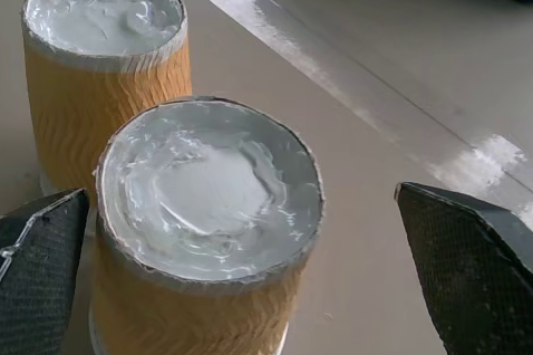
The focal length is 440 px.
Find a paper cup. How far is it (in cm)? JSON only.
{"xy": [102, 67], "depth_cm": 12.6}
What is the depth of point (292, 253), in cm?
9.2
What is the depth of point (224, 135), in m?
0.112
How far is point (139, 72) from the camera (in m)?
0.130
